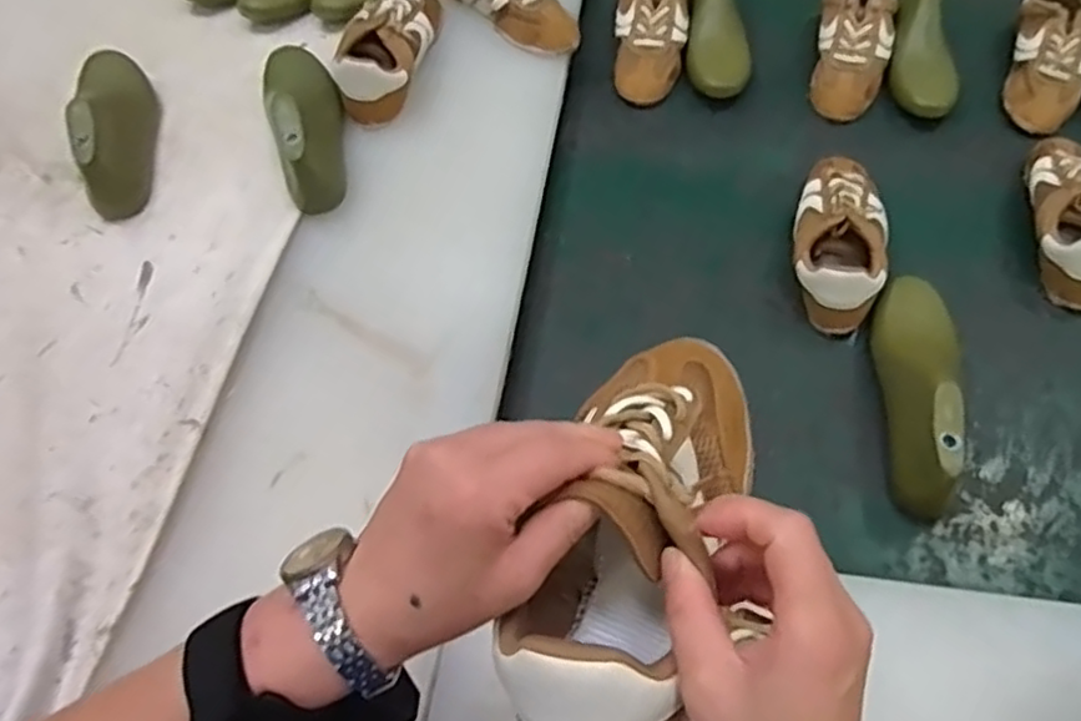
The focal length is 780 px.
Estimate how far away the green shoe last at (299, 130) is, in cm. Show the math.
Edges: (285, 46), (334, 210)
Physical span ~ 17.5 cm
Span in the image = sqrt((334 - 285)**2 + (210 - 46)**2) = 171 px
Depth = focal length * physical span / span in the image = 780 * 17.5 / 171 = 79.8 cm
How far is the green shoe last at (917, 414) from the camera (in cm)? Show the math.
Edges: (903, 275), (936, 521)
Physical span ~ 21.5 cm
Span in the image = sqrt((936 - 903)**2 + (521 - 275)**2) = 248 px
Depth = focal length * physical span / span in the image = 780 * 21.5 / 248 = 67.6 cm
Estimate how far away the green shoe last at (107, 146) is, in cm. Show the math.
Edges: (122, 53), (102, 218)
Physical span ~ 17.1 cm
Span in the image = sqrt((122 - 102)**2 + (218 - 53)**2) = 166 px
Depth = focal length * physical span / span in the image = 780 * 17.1 / 166 = 80.3 cm
